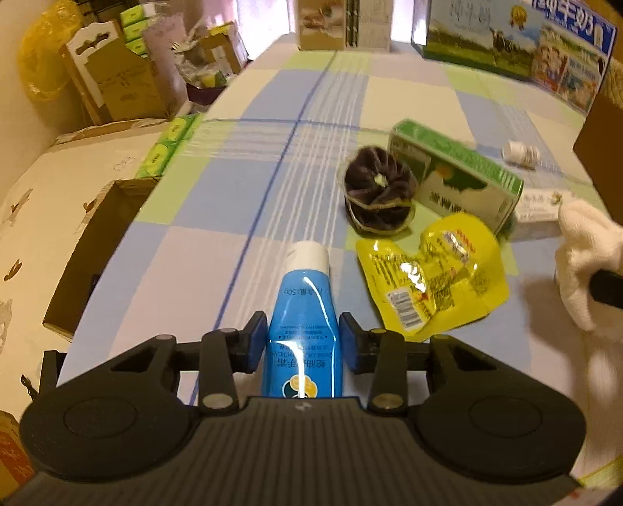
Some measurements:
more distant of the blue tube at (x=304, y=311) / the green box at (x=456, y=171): The green box.
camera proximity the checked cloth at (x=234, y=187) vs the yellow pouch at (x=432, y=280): The yellow pouch.
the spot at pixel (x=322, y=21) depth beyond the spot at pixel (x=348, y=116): 10 centimetres.
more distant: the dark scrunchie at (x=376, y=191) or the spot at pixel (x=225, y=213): The spot at pixel (x=225, y=213).
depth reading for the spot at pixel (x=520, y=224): 19 centimetres.
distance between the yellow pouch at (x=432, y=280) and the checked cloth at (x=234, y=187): 19 centimetres.
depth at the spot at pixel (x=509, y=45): 38 centimetres.
